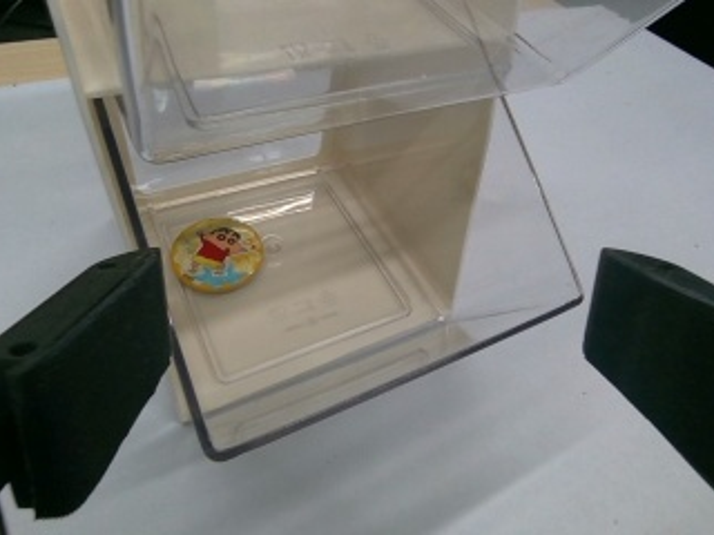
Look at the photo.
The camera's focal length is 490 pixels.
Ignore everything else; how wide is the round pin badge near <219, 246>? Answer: Best guess: 4.4 cm.
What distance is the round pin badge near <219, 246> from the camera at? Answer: Its depth is about 24.1 cm.
